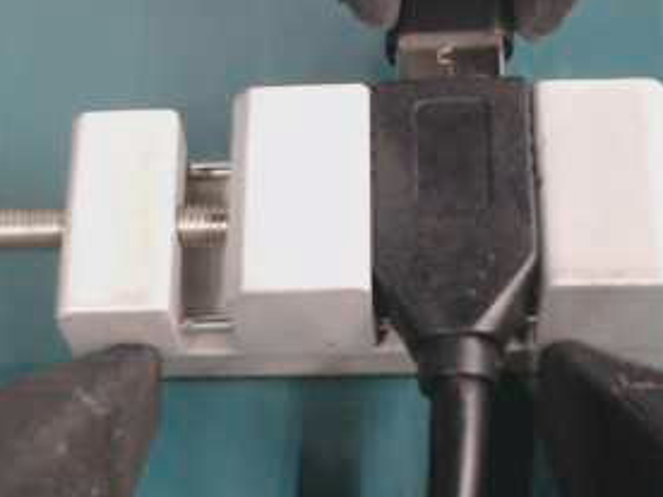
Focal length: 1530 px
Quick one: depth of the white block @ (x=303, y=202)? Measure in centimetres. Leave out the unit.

17.2

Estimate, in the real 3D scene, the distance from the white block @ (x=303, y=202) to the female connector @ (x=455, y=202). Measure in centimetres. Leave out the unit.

1.7

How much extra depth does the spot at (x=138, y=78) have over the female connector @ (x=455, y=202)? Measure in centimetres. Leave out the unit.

4.1

